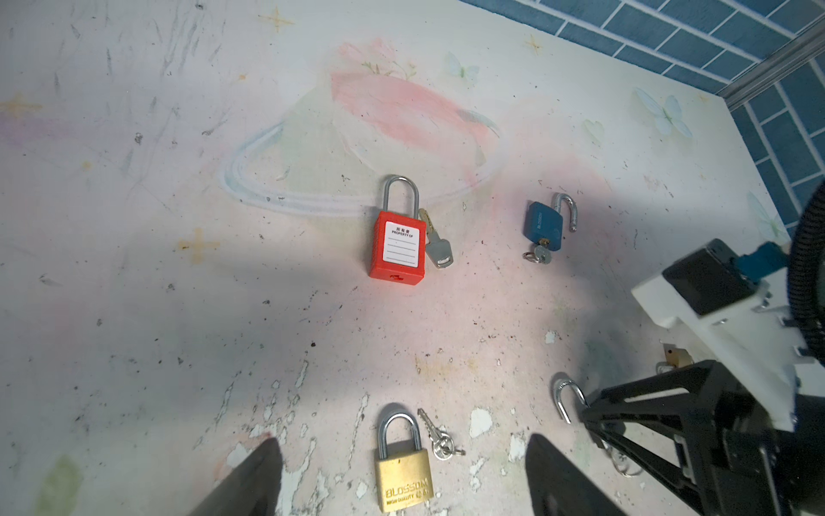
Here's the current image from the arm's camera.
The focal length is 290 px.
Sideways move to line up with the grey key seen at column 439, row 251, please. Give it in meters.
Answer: 0.036 right
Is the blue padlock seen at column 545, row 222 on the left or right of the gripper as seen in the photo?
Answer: right
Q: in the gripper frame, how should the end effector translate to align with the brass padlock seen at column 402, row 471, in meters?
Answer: 0.002 right; 0.097 down
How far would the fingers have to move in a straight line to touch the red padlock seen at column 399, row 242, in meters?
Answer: 0.147
